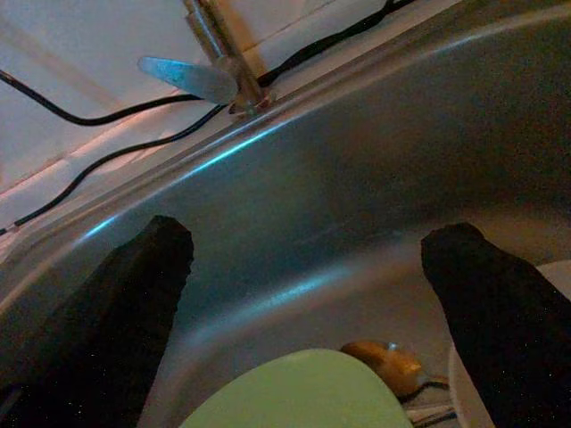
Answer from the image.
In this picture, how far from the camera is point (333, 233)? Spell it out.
thirty-two centimetres

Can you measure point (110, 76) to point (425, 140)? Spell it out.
twenty-seven centimetres

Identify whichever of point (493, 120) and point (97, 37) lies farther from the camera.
point (97, 37)

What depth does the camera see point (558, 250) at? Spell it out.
twenty-six centimetres

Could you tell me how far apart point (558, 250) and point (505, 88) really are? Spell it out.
twelve centimetres

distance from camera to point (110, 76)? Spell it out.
thirty-two centimetres

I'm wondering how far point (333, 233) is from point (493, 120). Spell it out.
fifteen centimetres

